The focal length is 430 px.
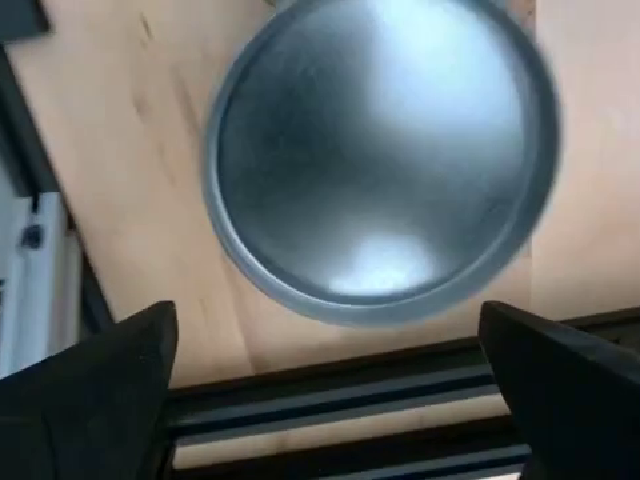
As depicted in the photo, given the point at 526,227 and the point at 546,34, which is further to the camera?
the point at 526,227

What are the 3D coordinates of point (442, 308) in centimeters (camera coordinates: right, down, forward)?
(5.3, 3.0, 19.3)

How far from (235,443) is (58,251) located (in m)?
0.12

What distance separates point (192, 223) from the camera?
0.574 ft

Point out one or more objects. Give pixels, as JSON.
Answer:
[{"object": "wide can", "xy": [380, 154]}]

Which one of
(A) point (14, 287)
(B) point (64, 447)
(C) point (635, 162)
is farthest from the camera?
(C) point (635, 162)

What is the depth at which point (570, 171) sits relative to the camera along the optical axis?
181 millimetres

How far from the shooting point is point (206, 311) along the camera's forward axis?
0.622 feet

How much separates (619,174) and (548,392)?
13.6cm

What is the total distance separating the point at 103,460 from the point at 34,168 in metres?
0.14

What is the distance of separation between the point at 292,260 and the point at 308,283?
1.2cm

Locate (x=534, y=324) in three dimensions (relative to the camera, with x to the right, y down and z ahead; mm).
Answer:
(45, 18, 92)

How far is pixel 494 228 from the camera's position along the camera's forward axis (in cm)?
18.4

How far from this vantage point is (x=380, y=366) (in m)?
0.20

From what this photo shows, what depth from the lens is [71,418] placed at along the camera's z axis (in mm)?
62

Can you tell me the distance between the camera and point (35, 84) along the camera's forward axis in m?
0.15

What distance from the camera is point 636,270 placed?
20.1cm

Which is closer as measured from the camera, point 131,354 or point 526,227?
point 131,354
